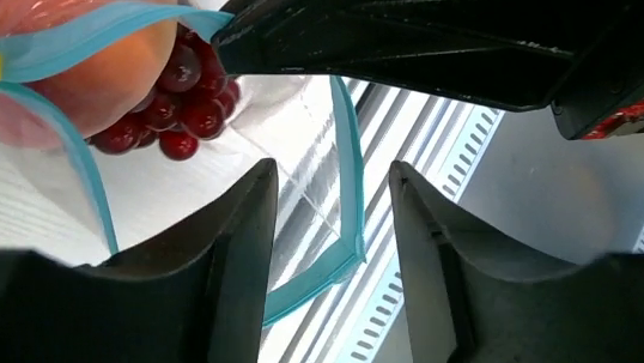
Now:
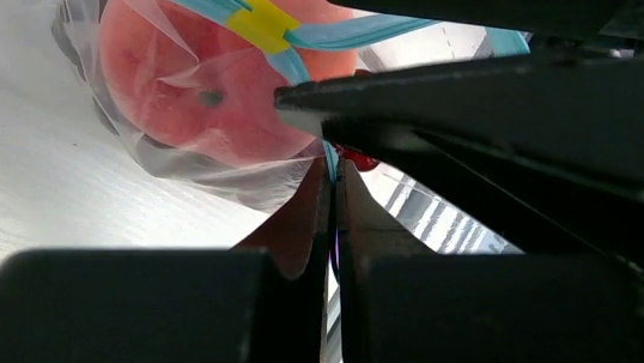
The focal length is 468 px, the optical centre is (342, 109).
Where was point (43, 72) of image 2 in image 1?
out of view
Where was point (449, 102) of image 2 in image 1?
moved
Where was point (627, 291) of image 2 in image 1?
on the gripper
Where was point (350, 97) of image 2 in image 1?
moved
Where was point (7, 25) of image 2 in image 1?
out of view
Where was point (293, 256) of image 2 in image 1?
on the gripper
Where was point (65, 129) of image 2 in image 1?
out of view
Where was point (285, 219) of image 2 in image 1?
on the gripper
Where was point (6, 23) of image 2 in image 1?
out of view
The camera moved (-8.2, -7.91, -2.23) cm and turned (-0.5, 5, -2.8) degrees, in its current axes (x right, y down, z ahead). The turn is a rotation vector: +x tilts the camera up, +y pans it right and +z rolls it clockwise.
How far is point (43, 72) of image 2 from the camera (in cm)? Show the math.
Same point in image 1: out of view, so can't triangulate
Depth by eye ≈ 22.5 cm
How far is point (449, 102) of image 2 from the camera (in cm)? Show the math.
Same point in image 1: it moved, so can't triangulate
Depth by eye ≈ 6.7 cm
